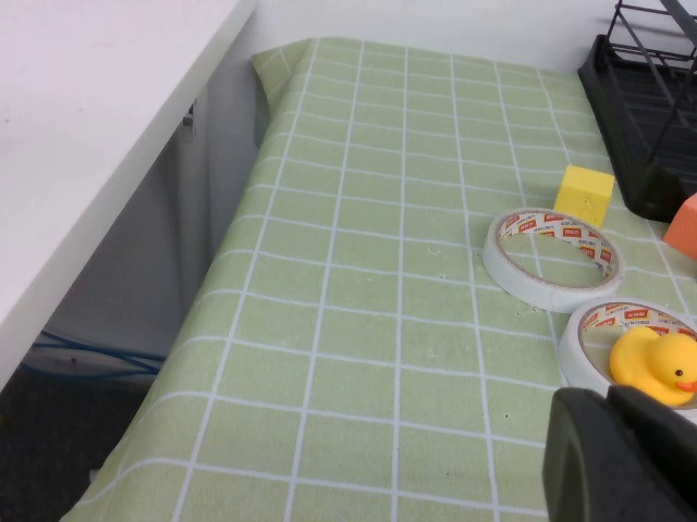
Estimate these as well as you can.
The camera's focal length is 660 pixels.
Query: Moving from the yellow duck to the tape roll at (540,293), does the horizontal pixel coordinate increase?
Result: No.
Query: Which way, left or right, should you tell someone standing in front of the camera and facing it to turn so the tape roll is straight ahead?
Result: Left.
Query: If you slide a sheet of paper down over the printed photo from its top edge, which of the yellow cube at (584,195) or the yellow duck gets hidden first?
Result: The yellow cube.
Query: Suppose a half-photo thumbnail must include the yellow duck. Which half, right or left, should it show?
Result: Right.
